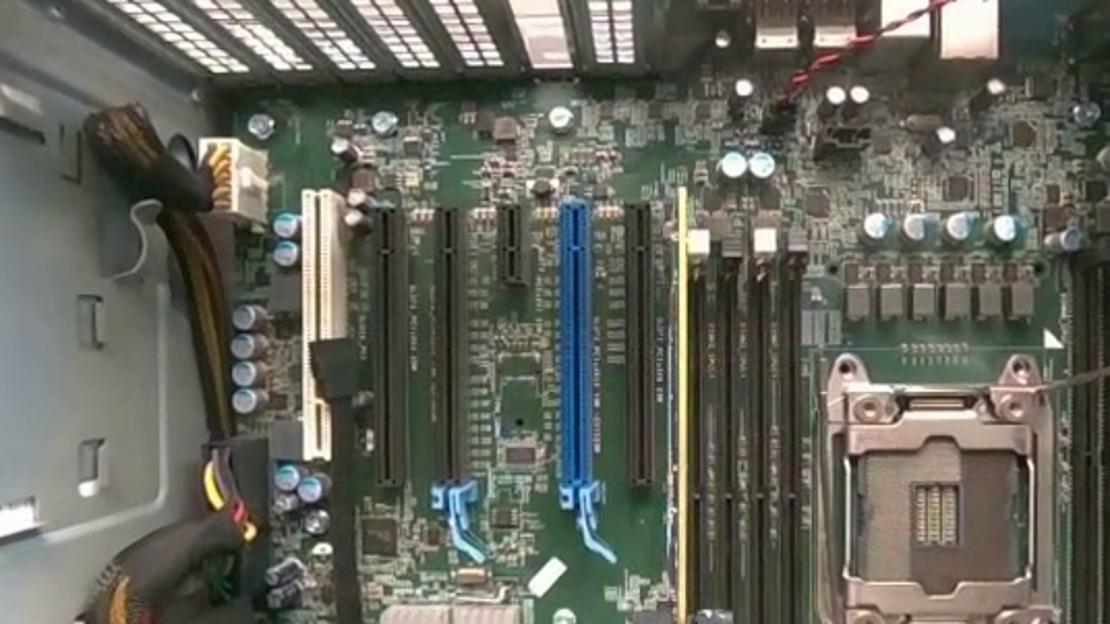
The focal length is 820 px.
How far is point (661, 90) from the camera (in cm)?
26.7
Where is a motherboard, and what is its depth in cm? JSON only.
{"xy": [715, 341], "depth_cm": 26.5}
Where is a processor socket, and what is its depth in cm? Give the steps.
Pixel: (937, 473)
Endpoints: (816, 513), (1053, 513)
Apparent size = 1053 - 816 = 237 px
True size ≈ 7.7 cm
Depth = focal length * true size / apparent size = 820 * 7.7 / 237 = 26.6 cm
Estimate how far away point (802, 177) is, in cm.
26.6
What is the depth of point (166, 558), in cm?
20.6
